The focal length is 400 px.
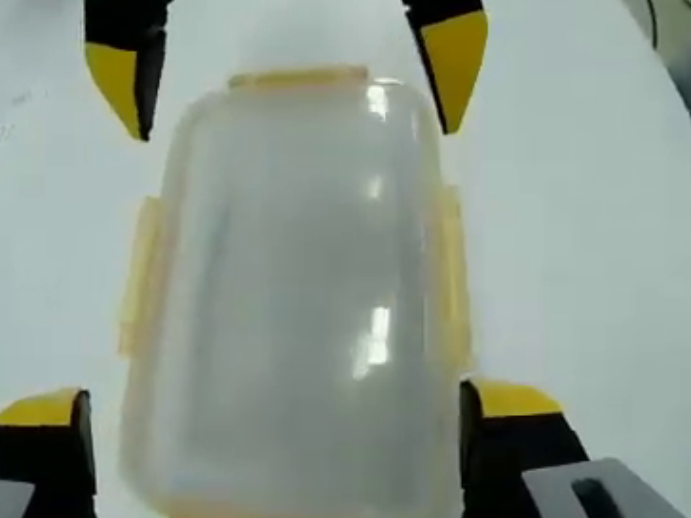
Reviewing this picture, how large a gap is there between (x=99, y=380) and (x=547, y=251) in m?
0.26

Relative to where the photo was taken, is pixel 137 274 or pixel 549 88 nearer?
pixel 137 274

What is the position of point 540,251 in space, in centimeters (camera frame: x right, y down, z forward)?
(10.6, -0.1, 20.1)

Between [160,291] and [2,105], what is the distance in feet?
1.01

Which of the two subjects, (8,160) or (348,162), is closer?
(348,162)

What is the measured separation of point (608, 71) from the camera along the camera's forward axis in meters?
0.24

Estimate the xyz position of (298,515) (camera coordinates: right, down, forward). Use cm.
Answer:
(-1.6, 12.5, 16.6)

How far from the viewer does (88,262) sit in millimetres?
215

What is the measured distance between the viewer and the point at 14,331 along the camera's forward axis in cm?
20.1

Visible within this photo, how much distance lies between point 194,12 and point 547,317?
1.164ft

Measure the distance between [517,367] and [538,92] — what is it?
6.91 inches

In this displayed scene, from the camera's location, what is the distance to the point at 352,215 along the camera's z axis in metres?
0.21

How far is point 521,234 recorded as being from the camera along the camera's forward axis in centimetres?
20.5

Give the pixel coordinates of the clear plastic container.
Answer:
(293, 308)

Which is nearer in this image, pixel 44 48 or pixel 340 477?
pixel 340 477

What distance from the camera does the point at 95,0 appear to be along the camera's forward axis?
0.09 metres

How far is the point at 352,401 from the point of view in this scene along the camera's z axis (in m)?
0.18

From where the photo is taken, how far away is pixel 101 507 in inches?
6.53
